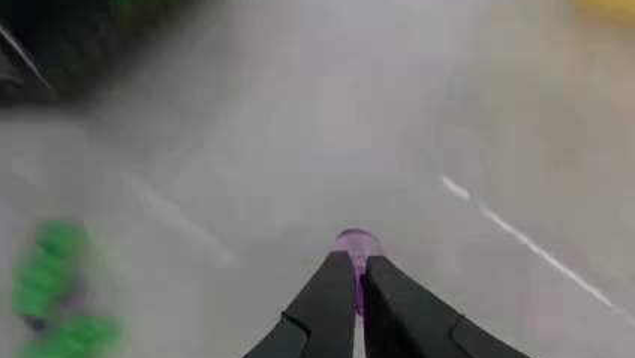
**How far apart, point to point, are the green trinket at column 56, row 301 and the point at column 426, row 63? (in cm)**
15.9

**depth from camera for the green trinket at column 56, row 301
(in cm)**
17.4

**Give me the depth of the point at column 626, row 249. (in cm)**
16.4

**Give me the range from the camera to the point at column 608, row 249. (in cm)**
16.5

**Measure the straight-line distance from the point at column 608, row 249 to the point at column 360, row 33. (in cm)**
11.6

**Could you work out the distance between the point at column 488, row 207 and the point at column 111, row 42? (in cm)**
15.2

